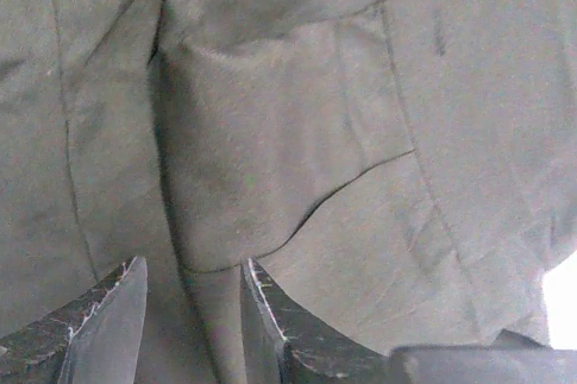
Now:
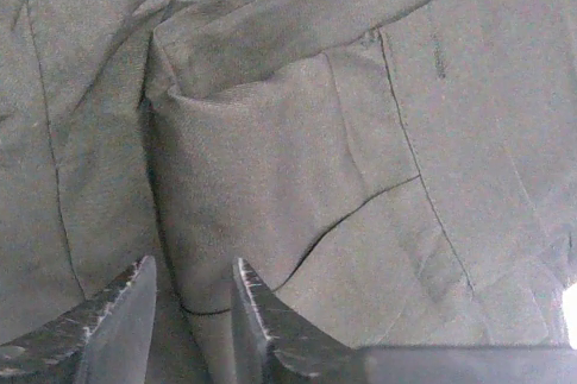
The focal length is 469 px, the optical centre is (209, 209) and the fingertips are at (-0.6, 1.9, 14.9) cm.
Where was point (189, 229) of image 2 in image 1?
[194, 184]
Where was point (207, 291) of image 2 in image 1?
[209, 251]
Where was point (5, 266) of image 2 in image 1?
[12, 213]
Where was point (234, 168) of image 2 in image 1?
[242, 124]
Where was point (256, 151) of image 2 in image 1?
[263, 110]
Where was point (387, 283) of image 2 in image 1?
[380, 253]
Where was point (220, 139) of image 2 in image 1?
[230, 94]
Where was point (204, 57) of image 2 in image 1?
[214, 18]
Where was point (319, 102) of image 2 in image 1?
[323, 71]
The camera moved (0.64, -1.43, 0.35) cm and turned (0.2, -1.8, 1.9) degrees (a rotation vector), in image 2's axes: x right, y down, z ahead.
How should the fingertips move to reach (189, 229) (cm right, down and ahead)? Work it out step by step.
Match in image 1: (194, 184)
Lens distortion: small
With the camera's turn undone = (194, 184) rotated by (-0.2, 1.8, -1.9) degrees = (208, 186)
Disparity in y = 186 − 229 = -43 px
Pixels from centre = 186 − 209 = -23 px
Depth = (focal length × move down − pixels from centre × move ahead) / disparity = (469 × (-1.43) − (-23) × 0.35) / (-43) = (-670.67 − (-8.05)) / (-43) = -662.62 / (-43) = 15.4 cm
Right of the camera = (x − centre x) × depth / focal length = (189 − 209) × 15.4 / 469 = -0.7 cm
Down from the camera = (y − centre y) × depth / focal length = (229 − 209) × 15.4 / 469 = 0.7 cm
Offset = (right, down, depth) − fingertips = (-0.7, 0.7, 15.4) − (-0.6, 1.9, 14.9) = (-0.1, -1.2, 0.5) cm
Would closing now pinch that exact spot? maybe
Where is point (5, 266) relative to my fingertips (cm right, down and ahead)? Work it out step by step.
Match in image 1: (12, 213)
Lens distortion: small
With the camera's turn undone = (12, 213) rotated by (-0.2, 1.8, -1.9) degrees = (29, 221)
Disparity in y = 221 − 266 = -45 px
Pixels from centre = 221 − 209 = 12 px
Depth = (focal length × move down − pixels from centre × move ahead) / disparity = (469 × (-1.43) − 12 × 0.35) / (-45) = (-670.67 − 4.2) / (-45) = -674.87 / (-45) = 15.0 cm
Right of the camera = (x − centre x) × depth / focal length = (5 − 209) × 15.0 / 469 = -6.5 cm
Down from the camera = (y − centre y) × depth / focal length = (266 − 209) × 15.0 / 469 = 1.8 cm
Offset = (right, down, depth) − fingertips = (-6.5, 1.8, 15.0) − (-0.6, 1.9, 14.9) = (-5.9, -0.1, 0.1) cm
Would closing now pinch that exact spot? no
